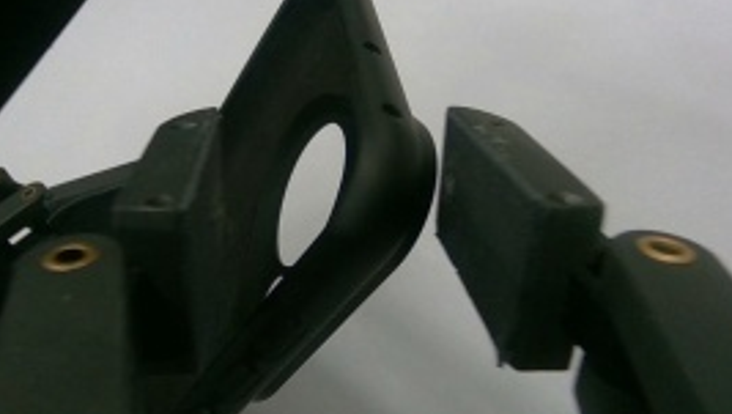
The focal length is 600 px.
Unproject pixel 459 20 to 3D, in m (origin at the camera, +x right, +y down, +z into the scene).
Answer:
(0.040, -0.082, 0.264)

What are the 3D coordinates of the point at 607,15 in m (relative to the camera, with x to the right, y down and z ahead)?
(0.089, -0.072, 0.232)

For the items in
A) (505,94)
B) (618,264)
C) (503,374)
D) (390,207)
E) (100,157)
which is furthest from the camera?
(100,157)

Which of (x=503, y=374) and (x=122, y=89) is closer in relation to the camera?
(x=503, y=374)

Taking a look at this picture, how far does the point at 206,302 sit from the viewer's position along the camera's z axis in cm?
8.2

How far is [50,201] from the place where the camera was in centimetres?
16.4

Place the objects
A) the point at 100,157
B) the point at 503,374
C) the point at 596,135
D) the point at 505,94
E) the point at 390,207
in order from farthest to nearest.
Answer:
the point at 100,157 → the point at 505,94 → the point at 596,135 → the point at 503,374 → the point at 390,207

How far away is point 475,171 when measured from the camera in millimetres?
92

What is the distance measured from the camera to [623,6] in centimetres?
23.0

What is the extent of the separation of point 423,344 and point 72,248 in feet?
0.50

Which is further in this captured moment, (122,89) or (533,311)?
(122,89)

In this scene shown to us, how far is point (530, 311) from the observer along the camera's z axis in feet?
0.27

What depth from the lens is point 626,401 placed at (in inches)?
2.77

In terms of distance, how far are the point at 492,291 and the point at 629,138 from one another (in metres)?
0.14

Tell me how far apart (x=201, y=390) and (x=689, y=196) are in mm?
155

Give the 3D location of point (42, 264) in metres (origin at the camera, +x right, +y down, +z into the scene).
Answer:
(-0.040, 0.007, 0.069)

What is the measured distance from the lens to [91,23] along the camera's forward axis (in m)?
0.44

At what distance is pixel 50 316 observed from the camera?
61 mm

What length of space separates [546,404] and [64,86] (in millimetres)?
386

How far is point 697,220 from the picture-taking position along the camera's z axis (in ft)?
0.62

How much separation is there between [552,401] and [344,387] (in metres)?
0.07

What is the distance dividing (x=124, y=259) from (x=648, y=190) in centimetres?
17.3

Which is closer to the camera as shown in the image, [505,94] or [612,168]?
[612,168]
